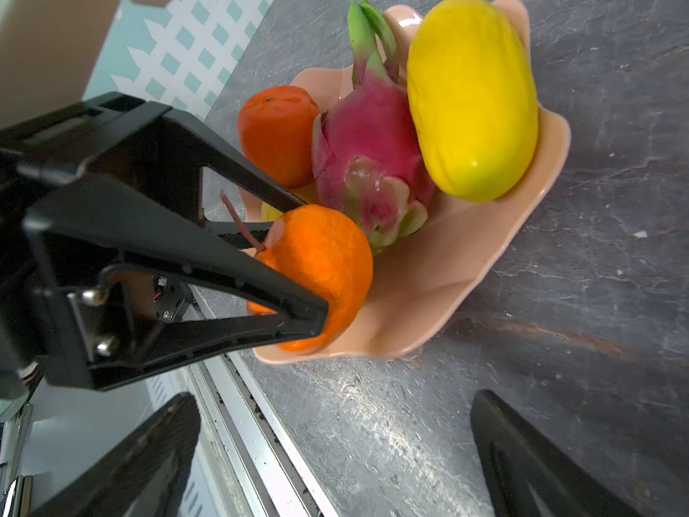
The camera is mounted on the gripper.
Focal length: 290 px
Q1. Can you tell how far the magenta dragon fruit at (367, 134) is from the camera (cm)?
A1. Around 16.2 centimeters

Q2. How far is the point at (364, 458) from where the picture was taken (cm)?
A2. Around 19.1 centimeters

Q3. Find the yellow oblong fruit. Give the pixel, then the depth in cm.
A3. (470, 98), 11.9 centimeters

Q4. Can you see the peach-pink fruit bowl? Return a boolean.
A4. True

